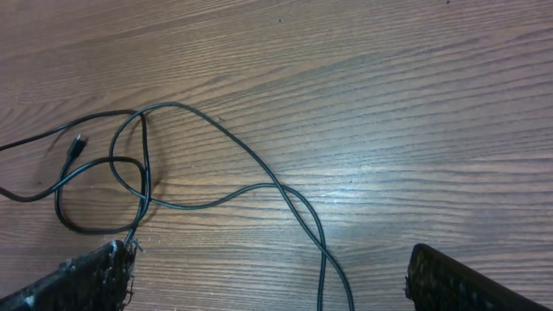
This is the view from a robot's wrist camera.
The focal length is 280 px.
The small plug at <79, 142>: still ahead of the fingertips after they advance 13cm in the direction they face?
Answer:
yes
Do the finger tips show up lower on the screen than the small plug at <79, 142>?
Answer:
yes
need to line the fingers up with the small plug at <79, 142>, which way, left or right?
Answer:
left
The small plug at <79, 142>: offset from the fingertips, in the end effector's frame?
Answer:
24.9cm to the left / 6.1cm down / 25.4cm forward
